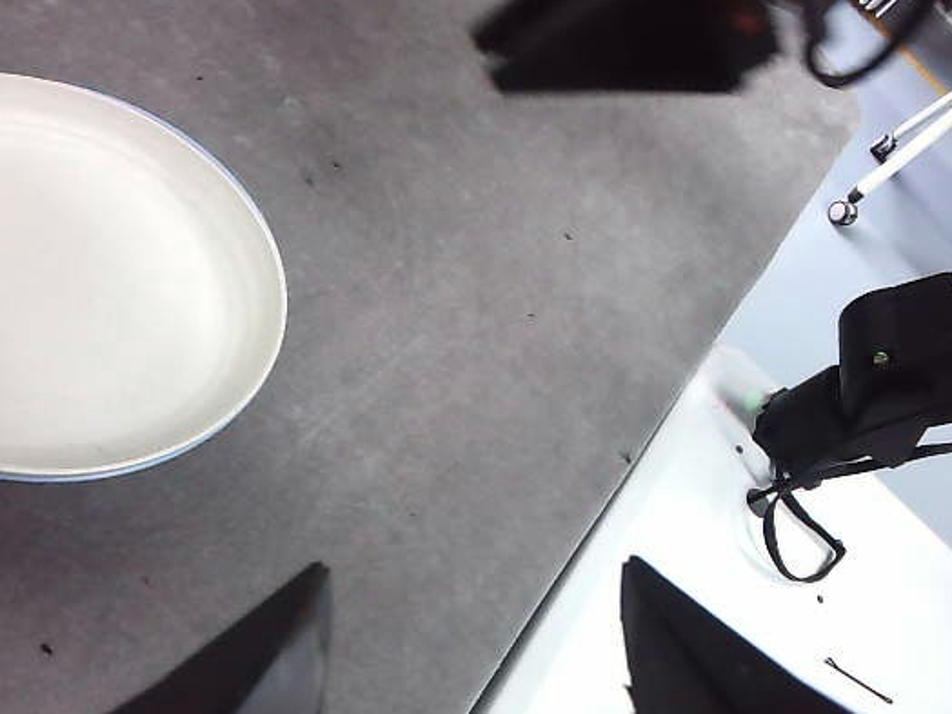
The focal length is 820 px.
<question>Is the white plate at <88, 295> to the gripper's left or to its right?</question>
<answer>That's left.</answer>
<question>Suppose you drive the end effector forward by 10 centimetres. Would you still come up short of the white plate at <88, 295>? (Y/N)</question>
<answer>Y.</answer>
